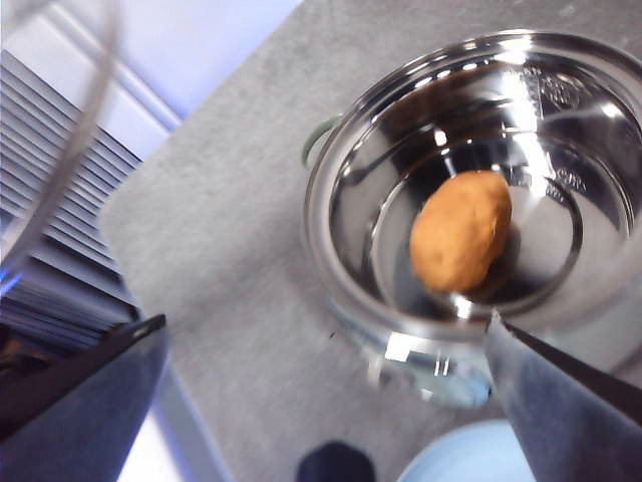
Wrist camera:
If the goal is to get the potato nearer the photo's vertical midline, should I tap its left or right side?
Right.
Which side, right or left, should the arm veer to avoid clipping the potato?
Left.
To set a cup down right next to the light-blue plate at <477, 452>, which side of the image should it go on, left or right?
Right.
